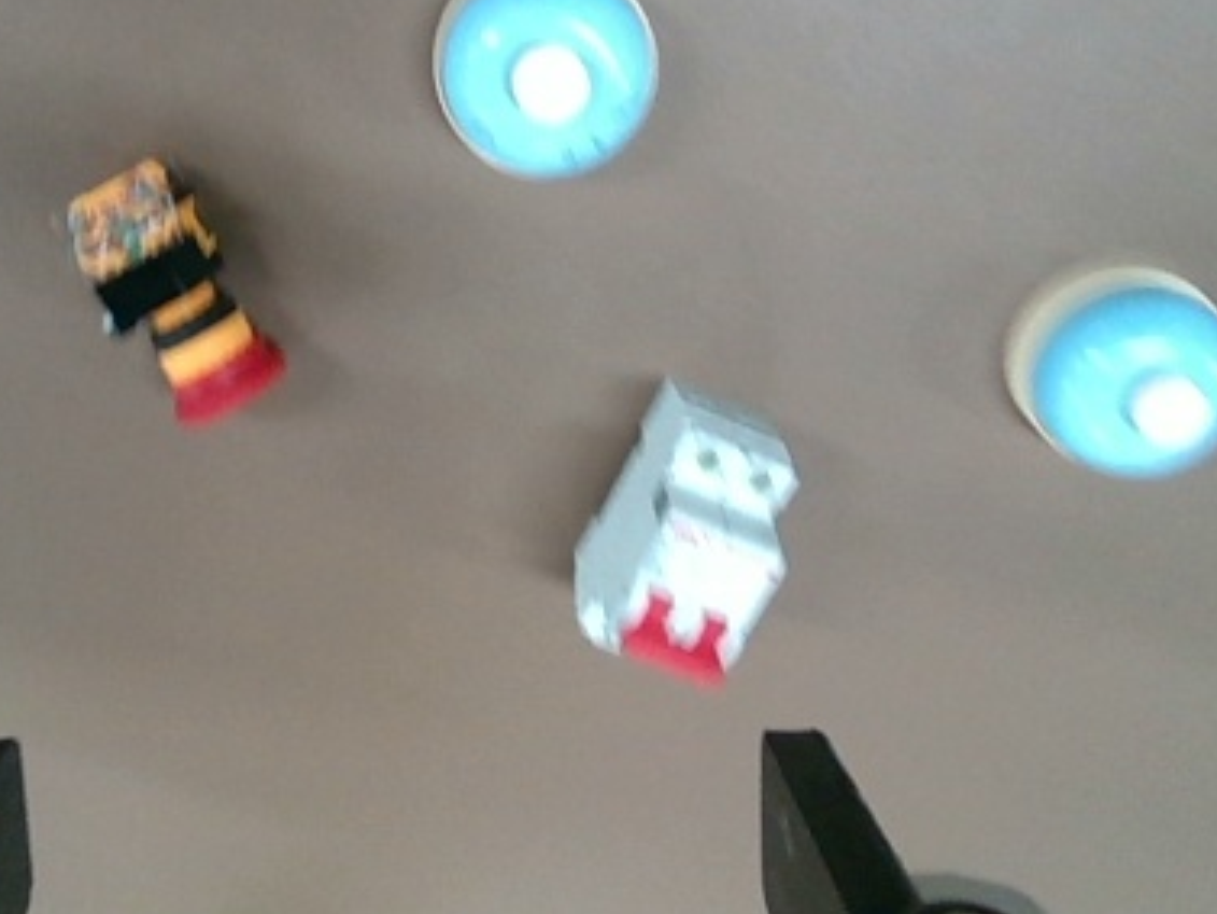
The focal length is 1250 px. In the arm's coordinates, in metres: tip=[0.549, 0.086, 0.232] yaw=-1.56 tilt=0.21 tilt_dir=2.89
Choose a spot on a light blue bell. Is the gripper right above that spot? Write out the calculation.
Light blue bell: at (540, 66)
Spot straight below the gripper: (475, 250)
Offset right in the picture ≈ 0.020 m
Offset up in the picture ≈ 0.062 m
Picture right, in the arm's axes = (cos(yaw), sin(yaw)) = (cos(-1.56), sin(-1.56)) = (0.011, -1.000)
Picture up, in the arm's axes = (-sin(yaw), cos(yaw)) = (1.000, 0.011)
Move = offset right × picture right + offset up × picture up = 0.020 × (0.011, -1.000) + 0.062 × (1.000, 0.011) = (0.062, -0.019) m
Goal = tip + move = (0.549, 0.086) + (0.062, -0.019) = (0.611, 0.067) m
Length of the move = √(0.062² + (-0.019)²) = 0.065 m
Lined up (within 0.02 m)? 0.065 ≥ 0.02, so no
